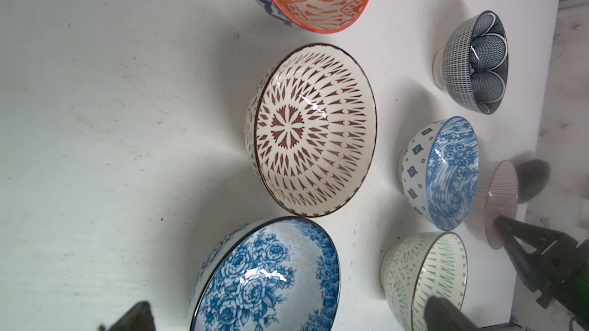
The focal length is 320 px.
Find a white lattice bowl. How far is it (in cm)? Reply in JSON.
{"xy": [310, 112], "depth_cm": 26.7}
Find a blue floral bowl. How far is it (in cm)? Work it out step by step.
Position in the image: (263, 298)
Edges: (194, 309), (333, 318)
Apparent span = √((333 - 194)² + (318 - 309)²) = 139 px
Physical span ≈ 10.5 cm
Distance = focal length × physical span / apparent span = 320 × 10.5 / 139 = 24.2 cm
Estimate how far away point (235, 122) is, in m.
0.244
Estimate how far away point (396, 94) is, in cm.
36.7
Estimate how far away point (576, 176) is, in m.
0.715
